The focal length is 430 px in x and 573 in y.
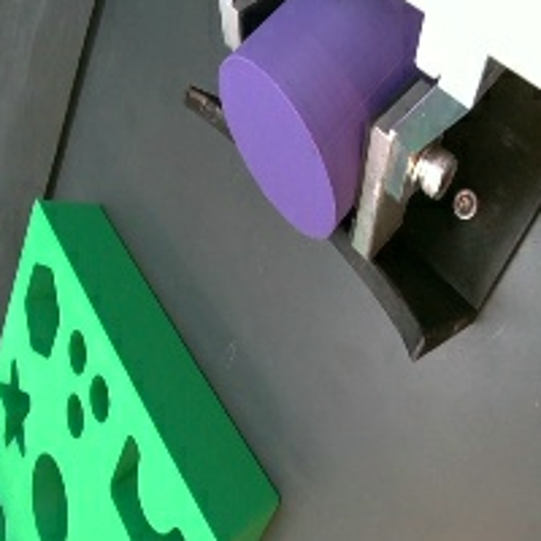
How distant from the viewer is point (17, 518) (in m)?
0.334

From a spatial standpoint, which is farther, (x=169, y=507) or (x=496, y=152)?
(x=169, y=507)

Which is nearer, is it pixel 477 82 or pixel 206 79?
pixel 477 82

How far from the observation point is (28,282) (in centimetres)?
31.9

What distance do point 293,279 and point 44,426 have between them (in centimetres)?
20.2

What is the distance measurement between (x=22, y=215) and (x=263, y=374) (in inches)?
11.07

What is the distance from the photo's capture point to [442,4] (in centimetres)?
7.3

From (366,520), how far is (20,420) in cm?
29.0

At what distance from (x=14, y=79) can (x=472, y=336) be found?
0.371 m

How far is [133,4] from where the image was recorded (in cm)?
31.8

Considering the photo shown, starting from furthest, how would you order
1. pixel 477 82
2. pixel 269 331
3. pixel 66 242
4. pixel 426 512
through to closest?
pixel 66 242
pixel 269 331
pixel 426 512
pixel 477 82

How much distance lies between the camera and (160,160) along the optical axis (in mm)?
301

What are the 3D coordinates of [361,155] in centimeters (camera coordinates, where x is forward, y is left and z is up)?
(12.1, -2.6, 2.5)

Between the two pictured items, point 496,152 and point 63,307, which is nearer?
point 496,152

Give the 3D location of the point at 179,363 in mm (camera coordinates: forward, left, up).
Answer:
(273, 57, -44)

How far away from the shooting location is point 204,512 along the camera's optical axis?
0.695 feet

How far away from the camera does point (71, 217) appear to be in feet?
1.039

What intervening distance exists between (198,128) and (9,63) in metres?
0.188

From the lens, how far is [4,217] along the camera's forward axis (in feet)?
1.296

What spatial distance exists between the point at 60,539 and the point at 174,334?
14.7 centimetres

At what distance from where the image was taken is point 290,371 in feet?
0.776

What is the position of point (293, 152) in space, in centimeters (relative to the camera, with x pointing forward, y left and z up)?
(12.4, -0.7, 2.6)

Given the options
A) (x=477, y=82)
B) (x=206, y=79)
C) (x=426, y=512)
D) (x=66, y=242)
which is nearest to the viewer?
(x=477, y=82)
